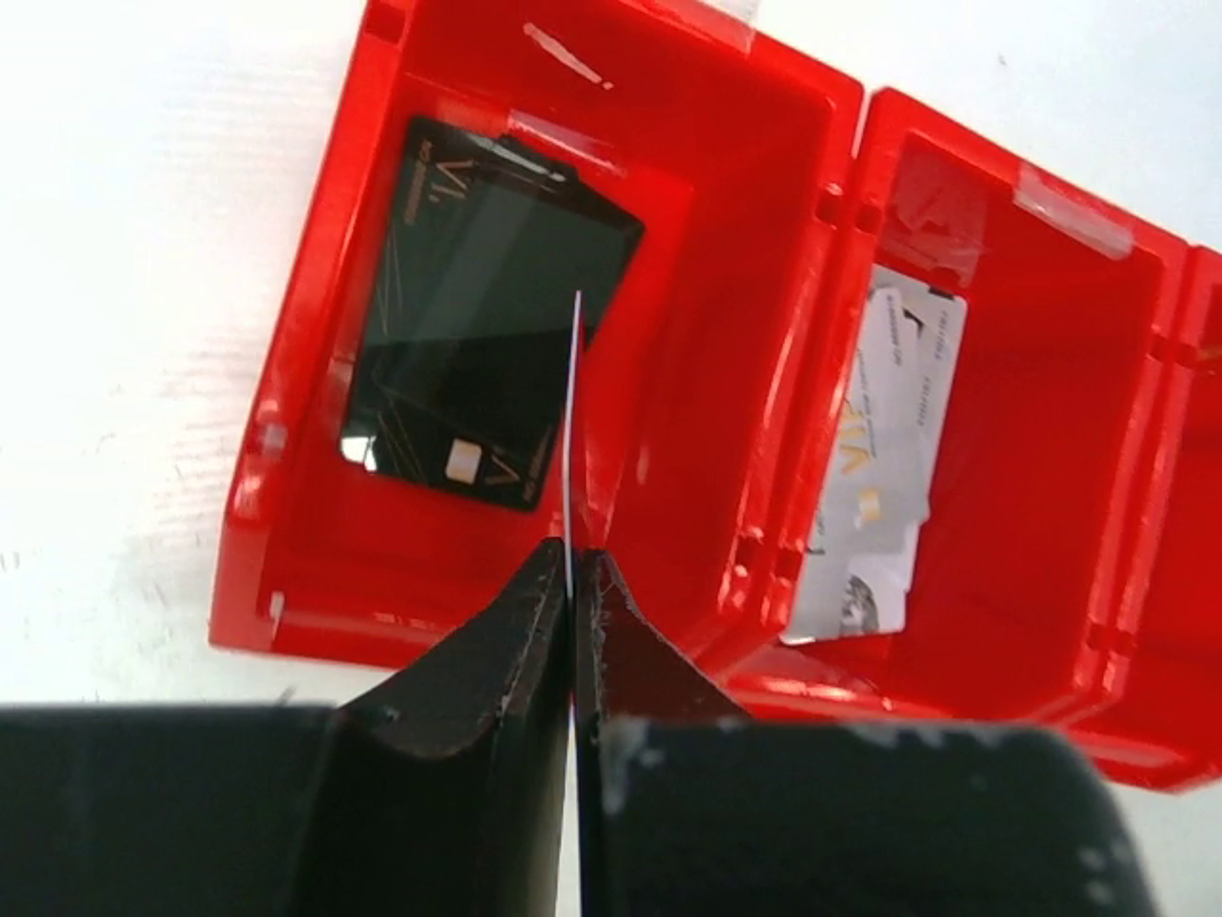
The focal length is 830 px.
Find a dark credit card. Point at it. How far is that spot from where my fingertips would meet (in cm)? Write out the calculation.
Where the fingertips would meet: pixel (576, 563), depth ≈ 14.9 cm
Dark credit card: pixel (510, 237), depth ≈ 24.5 cm
Ahead = object depth - fingertip depth = 24.5 - 14.9 = 9.6 cm
Right of the fingertips ≈ -2.3 cm
Down from the fingertips ≈ -8.5 cm
Total distance = sqrt(ahead^2 + right^2 + down^2) = sqrt(9.6^2 + (-2.3)^2 + (-8.5)^2) = 13.0 cm
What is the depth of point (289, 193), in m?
0.234
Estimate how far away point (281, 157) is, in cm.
23.3
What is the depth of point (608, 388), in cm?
26.2
